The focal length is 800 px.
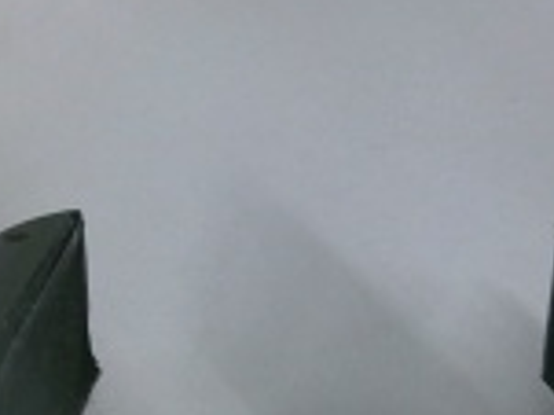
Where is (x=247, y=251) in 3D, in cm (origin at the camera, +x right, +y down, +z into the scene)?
(-0.5, 0.8, 14.0)

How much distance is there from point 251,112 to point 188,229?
2.7 centimetres

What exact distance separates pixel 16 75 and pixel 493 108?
0.340ft

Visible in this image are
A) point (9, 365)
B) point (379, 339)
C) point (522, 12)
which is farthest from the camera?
point (522, 12)

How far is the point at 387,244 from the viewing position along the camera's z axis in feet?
0.438

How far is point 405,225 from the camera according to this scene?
13.4cm

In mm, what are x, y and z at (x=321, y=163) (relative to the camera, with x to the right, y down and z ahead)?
(8, -8, 145)

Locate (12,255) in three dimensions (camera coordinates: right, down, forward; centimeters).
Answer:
(-2.9, 0.5, 8.8)

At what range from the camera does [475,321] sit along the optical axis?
12.4cm

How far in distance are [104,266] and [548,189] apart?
0.079 metres

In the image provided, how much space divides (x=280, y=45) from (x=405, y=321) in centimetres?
6.4

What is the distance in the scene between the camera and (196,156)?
0.502ft

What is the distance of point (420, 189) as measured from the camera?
0.449 ft

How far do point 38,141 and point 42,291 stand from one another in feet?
0.297

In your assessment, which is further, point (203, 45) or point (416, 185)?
point (203, 45)

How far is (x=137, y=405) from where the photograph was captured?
131 mm

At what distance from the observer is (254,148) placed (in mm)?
150

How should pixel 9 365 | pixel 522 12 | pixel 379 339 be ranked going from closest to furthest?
1. pixel 9 365
2. pixel 379 339
3. pixel 522 12

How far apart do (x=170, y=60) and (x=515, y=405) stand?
3.79 inches

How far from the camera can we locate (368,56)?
6.03 inches

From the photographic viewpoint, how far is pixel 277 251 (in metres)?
0.138

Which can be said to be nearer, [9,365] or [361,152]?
[9,365]
